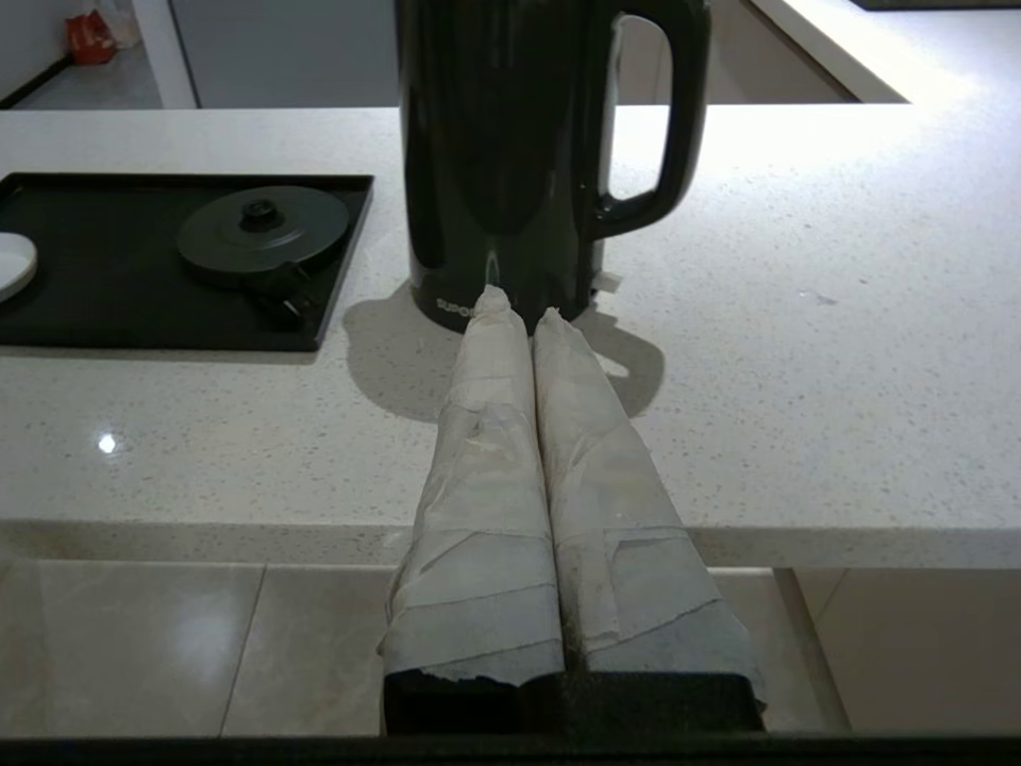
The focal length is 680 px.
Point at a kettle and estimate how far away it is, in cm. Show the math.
Pixel: (520, 150)
Edge pixels: (403, 165), (696, 165)
Size in pixels = 696 - 403 = 293 px
True size ≈ 17.3 cm
Depth = focal length · true size / size in pixels = 680 · 17.3 / 293 = 40.2 cm
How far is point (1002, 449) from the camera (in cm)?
39.0
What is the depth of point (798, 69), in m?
1.13
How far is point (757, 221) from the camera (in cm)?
57.6
